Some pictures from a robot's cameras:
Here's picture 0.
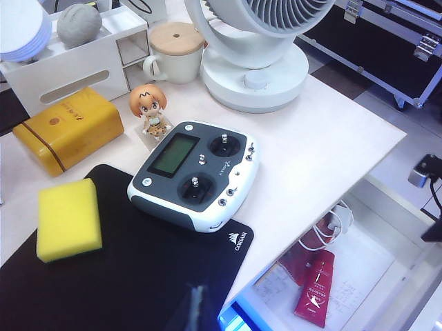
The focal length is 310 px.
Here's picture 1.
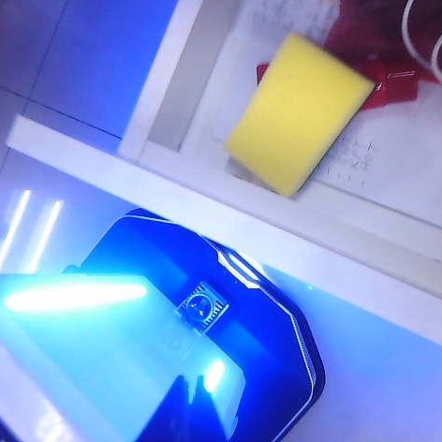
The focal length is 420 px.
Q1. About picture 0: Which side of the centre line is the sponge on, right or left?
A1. left

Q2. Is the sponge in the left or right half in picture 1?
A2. right

